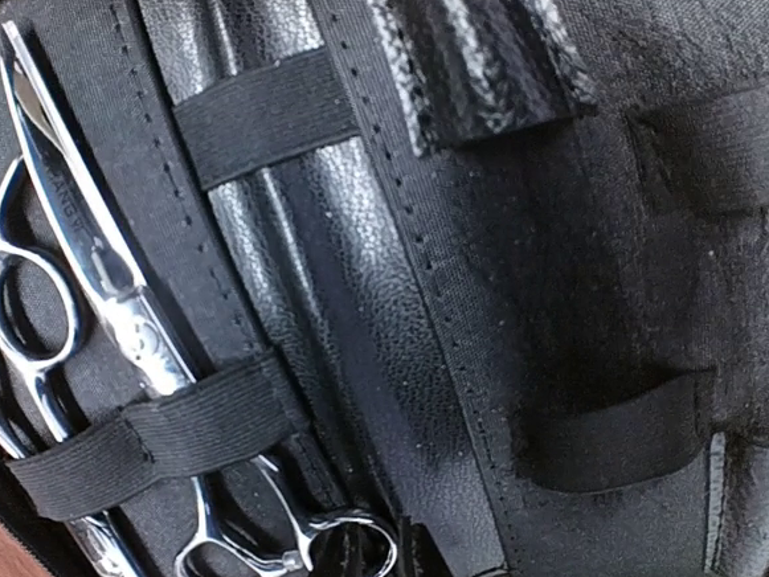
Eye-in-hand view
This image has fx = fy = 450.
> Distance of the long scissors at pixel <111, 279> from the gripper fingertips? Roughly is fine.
8 cm
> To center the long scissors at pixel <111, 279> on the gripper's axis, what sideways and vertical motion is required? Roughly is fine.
left: 5 cm, up: 6 cm
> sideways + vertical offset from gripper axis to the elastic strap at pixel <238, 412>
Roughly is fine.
left: 3 cm, up: 3 cm
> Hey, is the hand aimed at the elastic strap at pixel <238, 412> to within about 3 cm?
no
